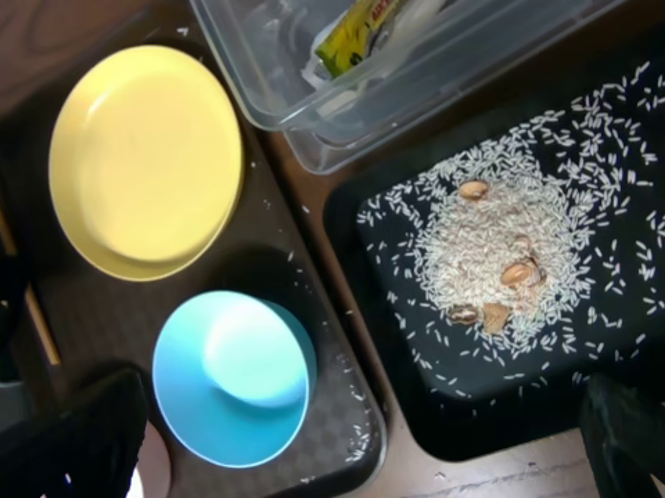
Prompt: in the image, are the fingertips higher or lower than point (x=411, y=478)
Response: In the image, the fingertips appear higher than point (x=411, y=478).

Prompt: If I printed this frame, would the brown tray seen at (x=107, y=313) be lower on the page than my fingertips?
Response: No.

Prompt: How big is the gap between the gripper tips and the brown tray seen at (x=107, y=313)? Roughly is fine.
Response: The fingertips are 36 cm from the brown tray seen at (x=107, y=313).

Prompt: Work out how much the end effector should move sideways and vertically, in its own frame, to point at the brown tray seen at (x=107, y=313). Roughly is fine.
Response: To line the gripper up with the brown tray seen at (x=107, y=313) in its own frame, it should move 22 cm to the left and 14 cm down.

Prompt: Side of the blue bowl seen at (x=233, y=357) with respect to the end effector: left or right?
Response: Left, no doubt.

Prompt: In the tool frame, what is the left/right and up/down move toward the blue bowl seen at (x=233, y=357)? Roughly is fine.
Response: To line the gripper up with the blue bowl seen at (x=233, y=357) in its own frame, it should move 10 cm to the left and 15 cm down.

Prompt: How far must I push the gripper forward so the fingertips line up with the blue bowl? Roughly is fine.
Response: The blue bowl is 21 cm ahead.

